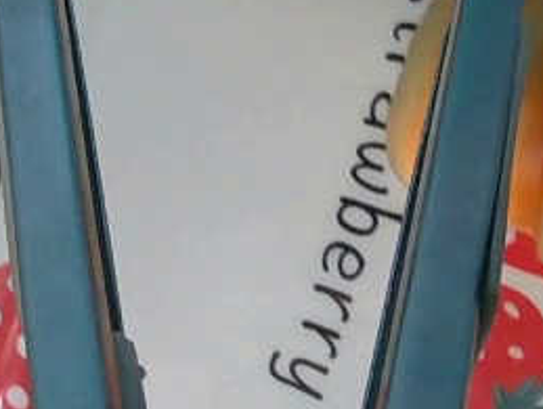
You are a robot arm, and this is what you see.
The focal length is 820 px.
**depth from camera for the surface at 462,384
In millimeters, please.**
82 millimeters

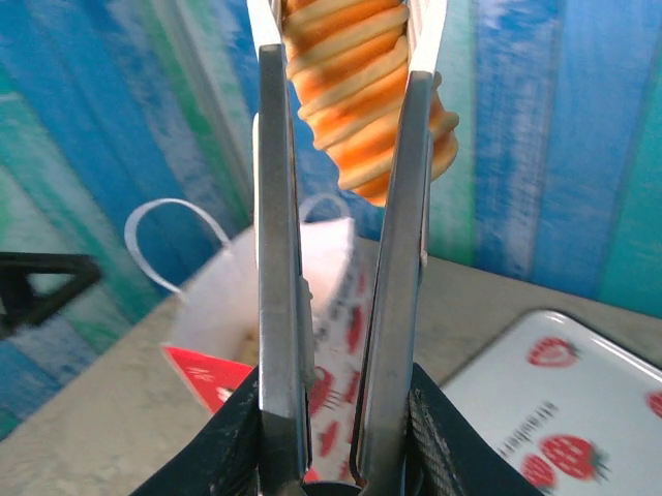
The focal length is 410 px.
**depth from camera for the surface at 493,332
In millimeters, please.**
599 millimeters

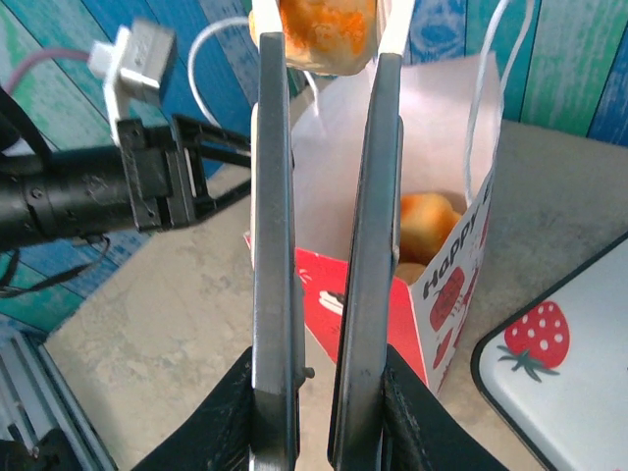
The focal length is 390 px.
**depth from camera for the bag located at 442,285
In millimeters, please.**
232 millimeters

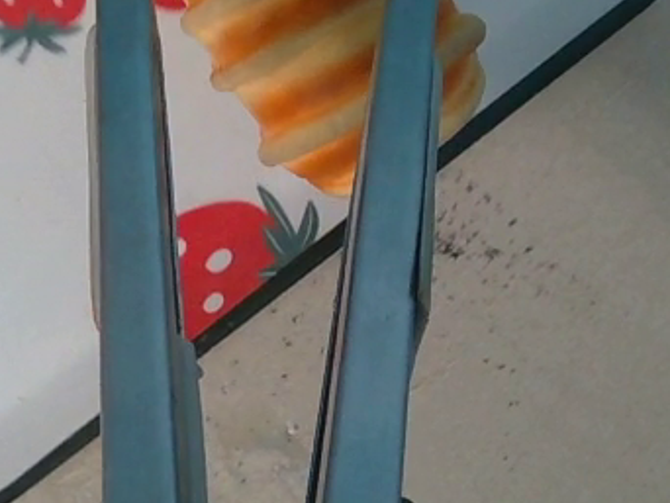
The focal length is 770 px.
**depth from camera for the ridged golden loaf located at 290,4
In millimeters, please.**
148 millimeters

